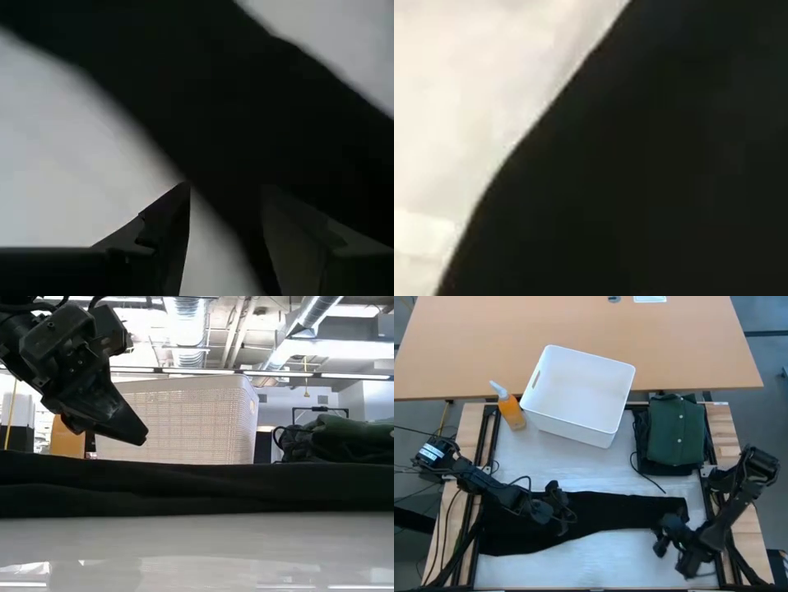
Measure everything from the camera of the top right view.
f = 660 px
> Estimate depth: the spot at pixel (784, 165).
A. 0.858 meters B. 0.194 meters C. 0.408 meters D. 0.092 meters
B. 0.194 meters
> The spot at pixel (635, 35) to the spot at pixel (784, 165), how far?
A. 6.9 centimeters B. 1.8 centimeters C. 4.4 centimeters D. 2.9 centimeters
A. 6.9 centimeters
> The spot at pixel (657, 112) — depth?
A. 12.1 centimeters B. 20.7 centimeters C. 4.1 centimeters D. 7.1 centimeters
B. 20.7 centimeters
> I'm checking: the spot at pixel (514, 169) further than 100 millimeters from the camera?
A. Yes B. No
A. Yes
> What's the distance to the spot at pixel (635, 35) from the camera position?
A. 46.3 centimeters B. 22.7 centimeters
B. 22.7 centimeters
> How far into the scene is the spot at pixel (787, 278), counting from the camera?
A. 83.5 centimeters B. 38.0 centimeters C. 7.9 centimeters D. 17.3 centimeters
D. 17.3 centimeters
